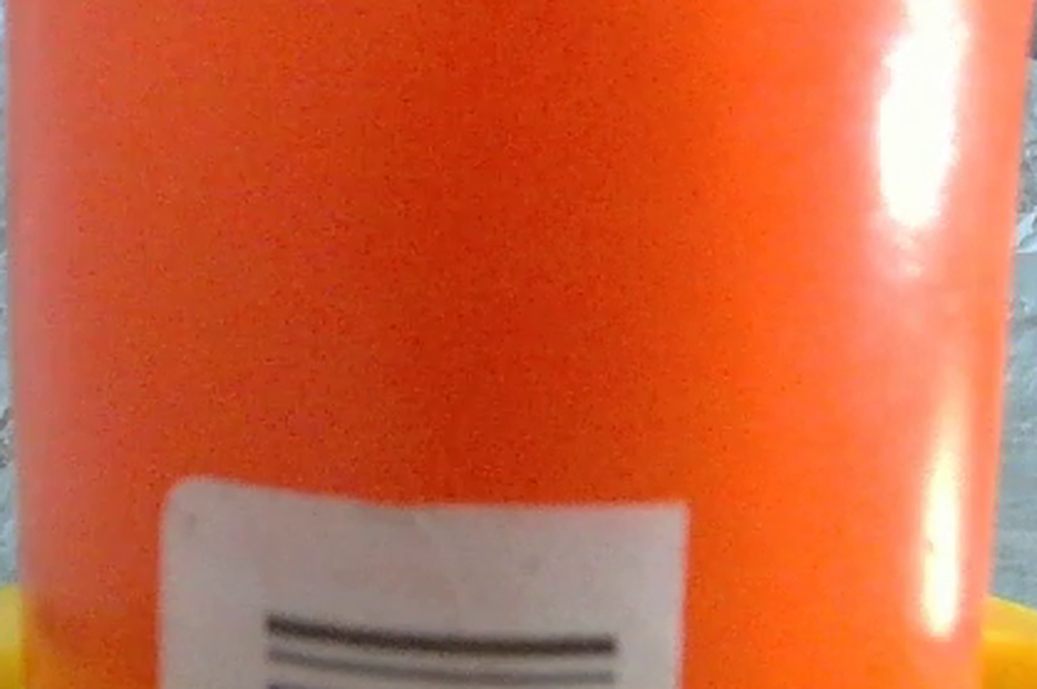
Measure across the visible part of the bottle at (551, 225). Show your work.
Real size: about 5.5 cm
Opposite edges: (11, 225), (1013, 225)
Size in pixels = 1013 - 11 = 1002 px
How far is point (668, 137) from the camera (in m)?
0.04
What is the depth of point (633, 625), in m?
0.04
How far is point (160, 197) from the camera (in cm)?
4.7
